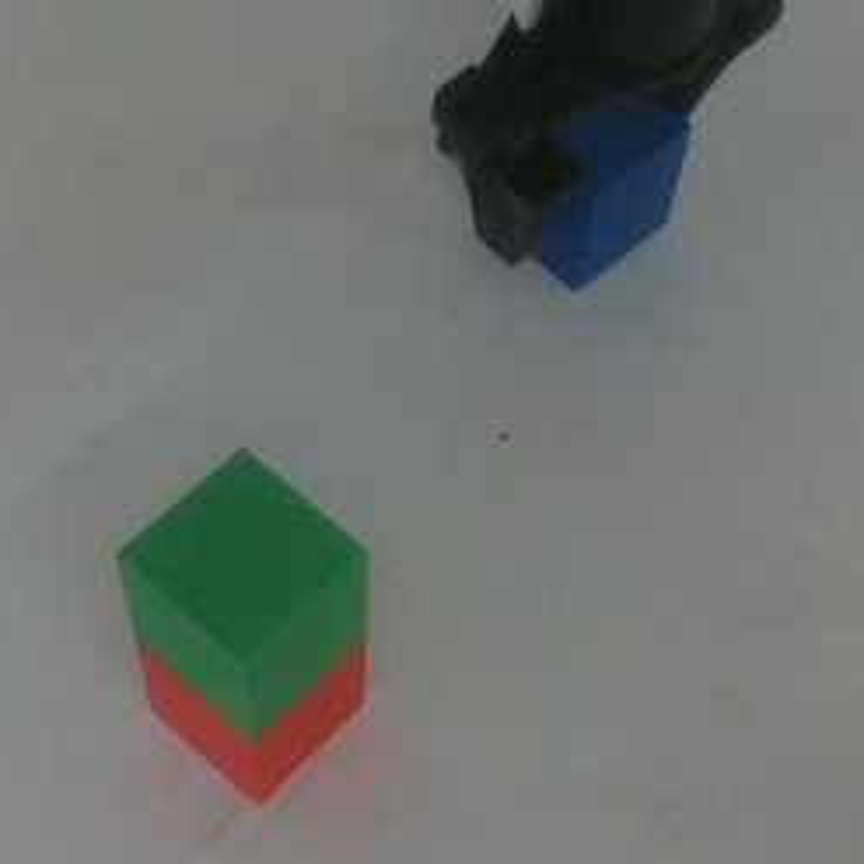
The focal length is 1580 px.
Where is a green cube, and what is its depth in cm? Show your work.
Position in the image: (243, 564)
Edge pixels: (170, 665), (321, 514)
Size in the image = √((321 - 170)² + (665 - 514)²) = 214 px
True size ≈ 6.2 cm
Depth = focal length × true size / size in the image = 1580 × 6.2 / 214 = 45.8 cm
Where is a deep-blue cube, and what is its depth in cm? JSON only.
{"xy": [631, 141], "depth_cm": 55.4}
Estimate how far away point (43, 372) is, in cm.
62.2
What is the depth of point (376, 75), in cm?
69.2
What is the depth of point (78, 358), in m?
0.625
